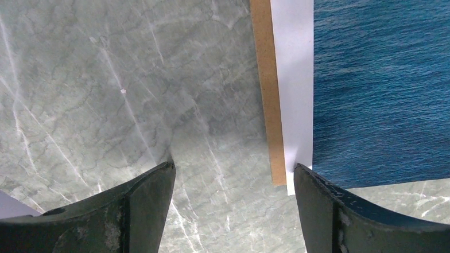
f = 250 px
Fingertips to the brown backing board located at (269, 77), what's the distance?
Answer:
Approximately 5.9 centimeters.
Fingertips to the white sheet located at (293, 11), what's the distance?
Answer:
Approximately 8.9 centimeters.
